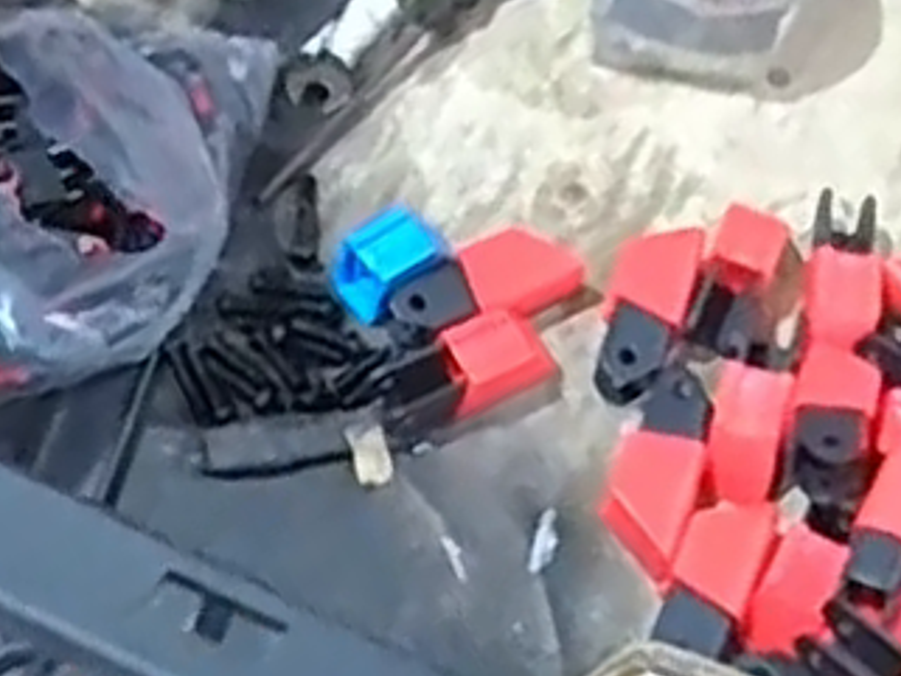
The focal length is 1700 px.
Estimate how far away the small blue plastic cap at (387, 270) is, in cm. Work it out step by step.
Edges: (340, 305), (426, 221)
Real size ~ 5.2 cm
Size in pixels = sqrt((426 - 340)**2 + (305 - 221)**2) = 120 px
Distance from the camera = focal length * real size / size in pixels = 1700 * 5.2 / 120 = 73.7 cm
